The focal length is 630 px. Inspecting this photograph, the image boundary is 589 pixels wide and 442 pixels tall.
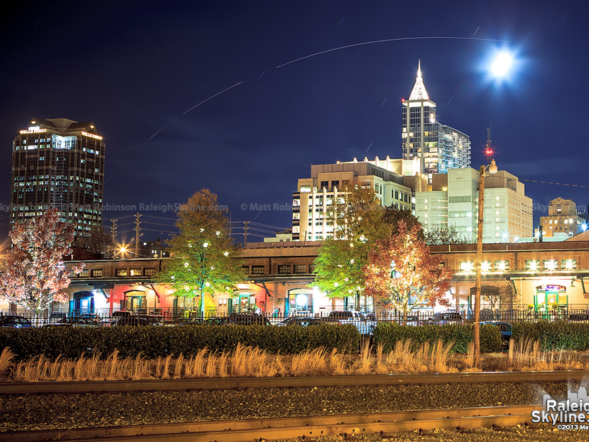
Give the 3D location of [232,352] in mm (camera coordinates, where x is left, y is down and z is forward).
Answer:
(2295, 4839, 23143)

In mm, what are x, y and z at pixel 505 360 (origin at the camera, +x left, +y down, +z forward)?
(-7717, 5098, 22790)

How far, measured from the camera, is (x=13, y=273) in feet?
146

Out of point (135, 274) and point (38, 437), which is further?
point (135, 274)

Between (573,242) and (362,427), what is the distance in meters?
51.1

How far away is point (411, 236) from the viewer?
35.6m

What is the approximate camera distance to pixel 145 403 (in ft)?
47.1

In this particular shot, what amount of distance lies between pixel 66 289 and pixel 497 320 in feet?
140

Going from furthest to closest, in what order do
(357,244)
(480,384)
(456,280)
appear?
(456,280) → (357,244) → (480,384)

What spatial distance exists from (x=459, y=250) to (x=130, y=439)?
51811 mm

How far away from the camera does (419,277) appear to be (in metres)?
33.8

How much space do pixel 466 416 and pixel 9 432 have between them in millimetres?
8941

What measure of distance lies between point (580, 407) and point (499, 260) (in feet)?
152

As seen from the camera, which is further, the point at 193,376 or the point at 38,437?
the point at 193,376

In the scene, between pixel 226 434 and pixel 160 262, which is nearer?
pixel 226 434

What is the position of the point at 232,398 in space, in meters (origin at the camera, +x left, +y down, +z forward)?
(1.49, 4.31, 15.22)

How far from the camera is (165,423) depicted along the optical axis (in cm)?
1243

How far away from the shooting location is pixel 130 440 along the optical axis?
10.9m

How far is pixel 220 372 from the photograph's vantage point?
1916 cm

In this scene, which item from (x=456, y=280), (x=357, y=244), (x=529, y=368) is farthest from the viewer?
(x=456, y=280)

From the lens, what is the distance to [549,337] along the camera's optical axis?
26959 millimetres

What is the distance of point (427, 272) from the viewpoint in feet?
111

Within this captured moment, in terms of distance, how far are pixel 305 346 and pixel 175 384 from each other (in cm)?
846
